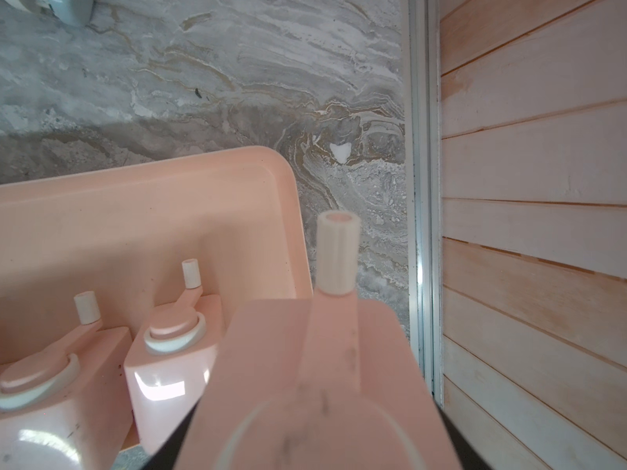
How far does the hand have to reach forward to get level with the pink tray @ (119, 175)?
Approx. 0.11 metres.

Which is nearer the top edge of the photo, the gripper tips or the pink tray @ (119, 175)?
The pink tray @ (119, 175) is nearer the top of the photo than the gripper tips.

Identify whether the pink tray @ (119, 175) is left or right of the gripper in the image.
My answer: left.

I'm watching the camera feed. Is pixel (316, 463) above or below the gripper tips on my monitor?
Pixel (316, 463) appears below the gripper tips in the image.

